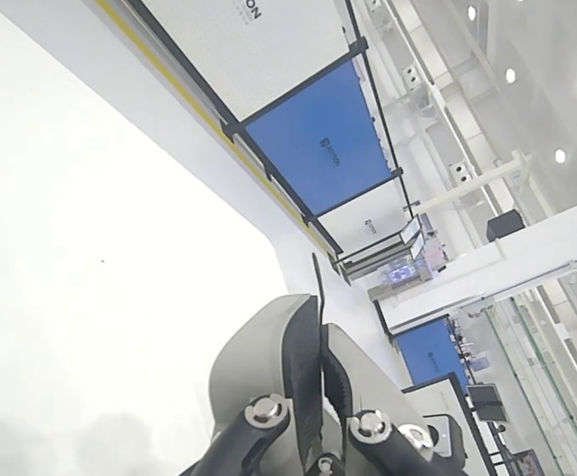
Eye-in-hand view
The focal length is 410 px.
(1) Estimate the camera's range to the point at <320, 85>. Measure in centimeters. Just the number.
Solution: 264.4
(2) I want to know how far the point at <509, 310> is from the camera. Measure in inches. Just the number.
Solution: 203.0
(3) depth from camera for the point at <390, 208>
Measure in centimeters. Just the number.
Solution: 392.1
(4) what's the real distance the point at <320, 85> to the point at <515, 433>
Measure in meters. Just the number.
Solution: 4.971
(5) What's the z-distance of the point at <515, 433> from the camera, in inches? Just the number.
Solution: 178.8
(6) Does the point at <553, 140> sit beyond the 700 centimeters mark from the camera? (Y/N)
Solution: N.
